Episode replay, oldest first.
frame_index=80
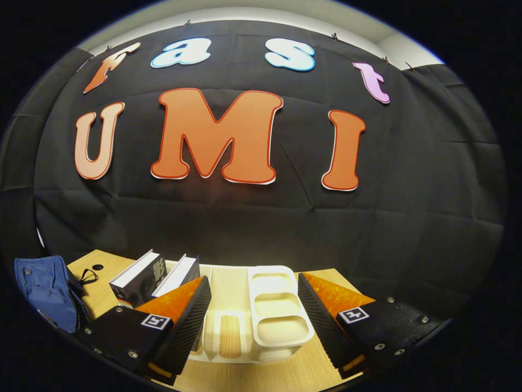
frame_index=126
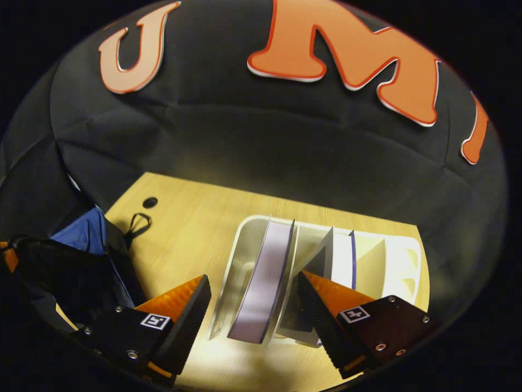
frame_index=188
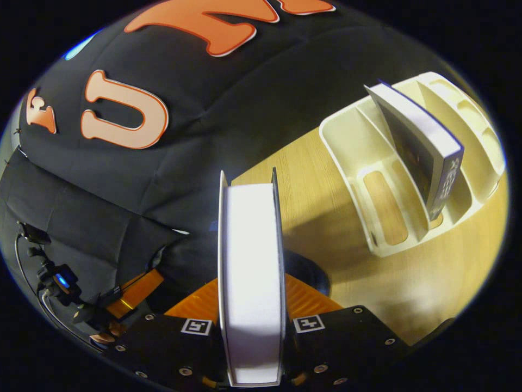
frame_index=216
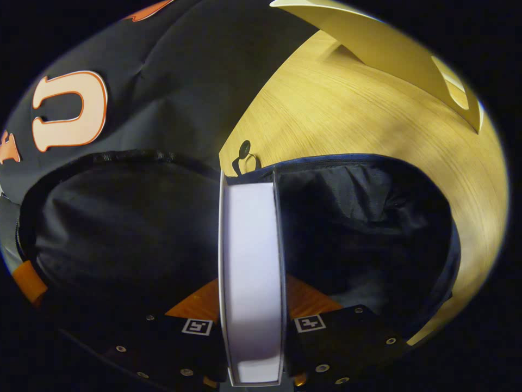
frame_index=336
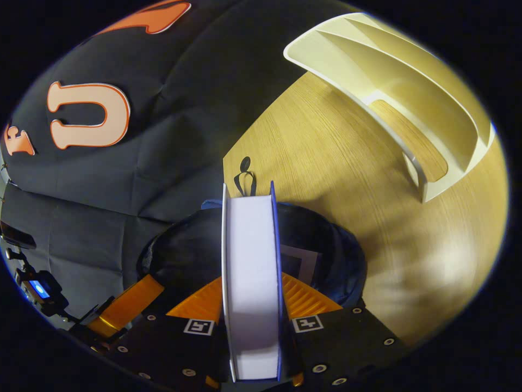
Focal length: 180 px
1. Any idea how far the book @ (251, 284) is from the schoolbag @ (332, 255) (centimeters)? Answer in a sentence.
That's roughly 14.0 centimeters.
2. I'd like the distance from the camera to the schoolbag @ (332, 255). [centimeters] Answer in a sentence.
I'd say 20.1 centimeters.
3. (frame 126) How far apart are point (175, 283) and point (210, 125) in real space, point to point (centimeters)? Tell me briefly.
~41.5 centimeters
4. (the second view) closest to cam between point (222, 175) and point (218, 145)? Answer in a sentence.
That's point (218, 145).
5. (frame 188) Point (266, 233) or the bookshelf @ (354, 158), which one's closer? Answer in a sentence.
It looks like point (266, 233) is nearer.
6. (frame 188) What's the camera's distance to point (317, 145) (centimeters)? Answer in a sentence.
It's 51.6 centimeters away.
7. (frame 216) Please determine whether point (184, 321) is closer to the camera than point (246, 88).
yes
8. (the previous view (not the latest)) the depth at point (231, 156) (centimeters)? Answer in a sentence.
That's 51.9 centimeters.
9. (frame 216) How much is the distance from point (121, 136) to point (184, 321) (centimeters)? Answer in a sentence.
That's roughly 51.9 centimeters.
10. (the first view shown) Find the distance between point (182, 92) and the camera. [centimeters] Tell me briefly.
Roughly 39.9 centimeters.
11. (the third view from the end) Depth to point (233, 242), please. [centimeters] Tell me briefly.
Somewhere near 10.4 centimeters.
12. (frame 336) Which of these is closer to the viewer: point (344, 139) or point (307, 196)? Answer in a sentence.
That's point (344, 139).
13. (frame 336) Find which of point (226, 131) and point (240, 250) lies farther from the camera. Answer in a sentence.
It would be point (226, 131).
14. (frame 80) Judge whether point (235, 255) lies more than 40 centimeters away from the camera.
yes
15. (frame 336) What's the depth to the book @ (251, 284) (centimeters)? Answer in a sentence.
I'd say 10.6 centimeters.
